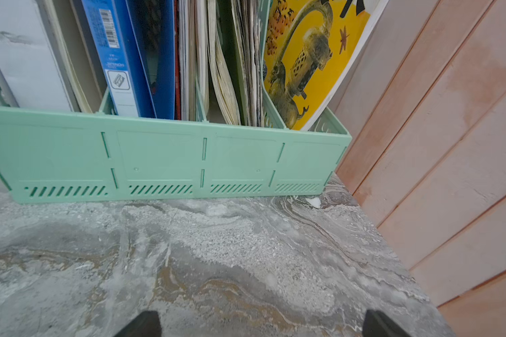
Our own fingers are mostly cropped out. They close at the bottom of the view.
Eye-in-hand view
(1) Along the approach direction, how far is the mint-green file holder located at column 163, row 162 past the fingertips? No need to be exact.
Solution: 14 cm
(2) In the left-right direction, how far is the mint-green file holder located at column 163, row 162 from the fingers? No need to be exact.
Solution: Left: 10 cm
